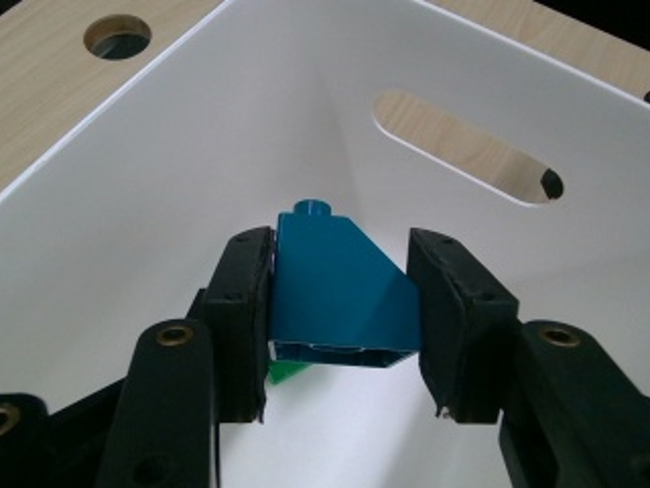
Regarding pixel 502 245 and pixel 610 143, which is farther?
pixel 502 245

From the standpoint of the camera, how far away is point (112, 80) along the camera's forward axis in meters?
0.305

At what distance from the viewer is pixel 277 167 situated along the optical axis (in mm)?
228

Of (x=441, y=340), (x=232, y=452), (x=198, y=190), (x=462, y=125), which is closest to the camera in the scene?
(x=441, y=340)

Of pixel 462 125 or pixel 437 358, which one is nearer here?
pixel 437 358

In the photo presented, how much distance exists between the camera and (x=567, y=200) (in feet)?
0.584

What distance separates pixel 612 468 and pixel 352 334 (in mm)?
51

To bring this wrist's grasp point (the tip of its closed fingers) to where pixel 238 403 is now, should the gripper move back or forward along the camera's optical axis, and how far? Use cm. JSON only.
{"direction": "back", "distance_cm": 3.6}

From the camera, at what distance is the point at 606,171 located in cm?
16.1

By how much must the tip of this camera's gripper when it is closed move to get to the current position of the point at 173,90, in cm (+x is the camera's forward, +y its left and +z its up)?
(2.3, 5.2, 5.6)

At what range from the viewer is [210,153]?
176mm

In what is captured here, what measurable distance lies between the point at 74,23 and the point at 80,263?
0.903ft

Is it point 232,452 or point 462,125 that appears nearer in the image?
point 232,452

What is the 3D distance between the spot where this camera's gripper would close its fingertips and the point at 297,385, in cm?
13.4

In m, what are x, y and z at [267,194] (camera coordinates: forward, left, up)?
(0.240, 0.032, 0.027)

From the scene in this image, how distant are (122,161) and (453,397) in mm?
114

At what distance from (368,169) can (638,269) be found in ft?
0.393

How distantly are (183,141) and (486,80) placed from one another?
109 millimetres

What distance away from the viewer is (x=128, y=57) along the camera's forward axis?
0.324 meters

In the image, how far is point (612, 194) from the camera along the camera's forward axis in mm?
165

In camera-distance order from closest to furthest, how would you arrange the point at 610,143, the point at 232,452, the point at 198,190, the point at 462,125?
the point at 610,143 → the point at 198,190 → the point at 232,452 → the point at 462,125

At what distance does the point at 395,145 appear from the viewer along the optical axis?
203mm

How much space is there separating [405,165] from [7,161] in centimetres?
24.6

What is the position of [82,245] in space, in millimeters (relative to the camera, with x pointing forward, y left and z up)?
(136, 77, 0)

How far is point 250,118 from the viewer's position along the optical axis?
18.4cm

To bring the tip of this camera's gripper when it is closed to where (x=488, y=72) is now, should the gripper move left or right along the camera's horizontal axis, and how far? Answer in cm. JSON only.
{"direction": "right", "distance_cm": 5.2}

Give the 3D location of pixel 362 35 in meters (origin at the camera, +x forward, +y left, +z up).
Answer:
(0.165, -0.014, 0.078)
